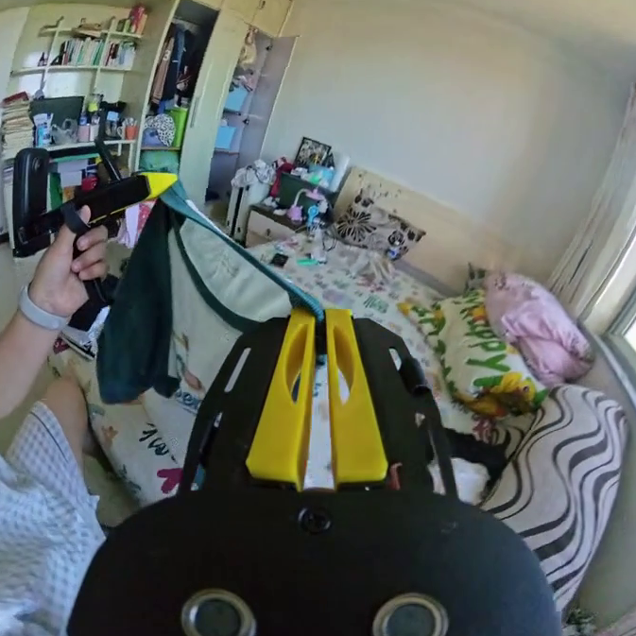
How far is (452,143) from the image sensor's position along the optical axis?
155.8 cm

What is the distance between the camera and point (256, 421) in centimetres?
7.1

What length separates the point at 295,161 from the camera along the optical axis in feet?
7.103

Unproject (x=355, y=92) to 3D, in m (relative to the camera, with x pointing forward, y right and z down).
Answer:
(1.731, 0.310, -1.880)

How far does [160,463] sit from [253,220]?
6.229ft

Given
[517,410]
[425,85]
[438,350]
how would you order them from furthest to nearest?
[425,85] > [438,350] > [517,410]

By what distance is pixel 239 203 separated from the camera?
2.119m

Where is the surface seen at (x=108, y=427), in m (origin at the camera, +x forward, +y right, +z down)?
(0.497, -0.513, 0.268)

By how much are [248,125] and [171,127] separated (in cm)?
88.1

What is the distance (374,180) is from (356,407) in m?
2.224

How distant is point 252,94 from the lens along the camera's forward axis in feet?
6.906

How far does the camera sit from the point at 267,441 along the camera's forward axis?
6.5 centimetres

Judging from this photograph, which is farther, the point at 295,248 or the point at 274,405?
the point at 295,248

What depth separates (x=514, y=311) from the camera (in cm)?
99.5

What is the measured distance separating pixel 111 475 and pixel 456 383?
122.4 cm

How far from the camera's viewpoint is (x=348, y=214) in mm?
1871

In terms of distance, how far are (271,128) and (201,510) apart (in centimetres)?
291.8

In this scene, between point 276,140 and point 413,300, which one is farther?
point 276,140

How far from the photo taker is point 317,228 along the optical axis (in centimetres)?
187.6

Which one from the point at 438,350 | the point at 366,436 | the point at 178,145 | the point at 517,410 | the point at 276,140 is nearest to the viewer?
the point at 366,436

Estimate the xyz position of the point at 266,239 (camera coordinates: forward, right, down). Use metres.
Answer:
(2.025, -0.405, -0.620)

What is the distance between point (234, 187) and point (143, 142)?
2.929 ft

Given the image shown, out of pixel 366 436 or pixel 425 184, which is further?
pixel 425 184
